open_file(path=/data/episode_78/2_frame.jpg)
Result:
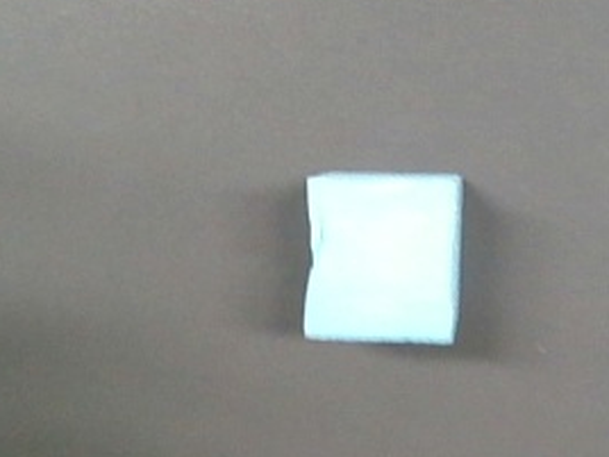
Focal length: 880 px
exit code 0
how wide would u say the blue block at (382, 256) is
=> around 6.2 centimeters
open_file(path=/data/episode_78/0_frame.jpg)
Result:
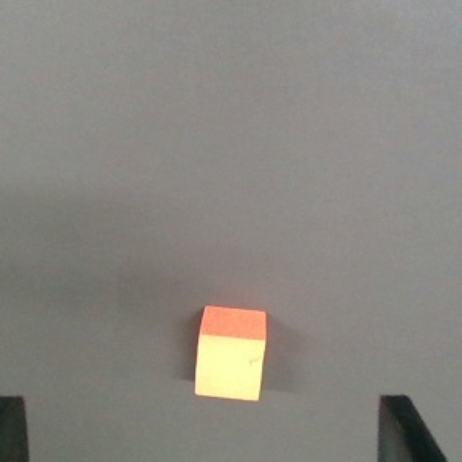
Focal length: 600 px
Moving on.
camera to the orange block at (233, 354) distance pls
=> around 54.0 centimeters
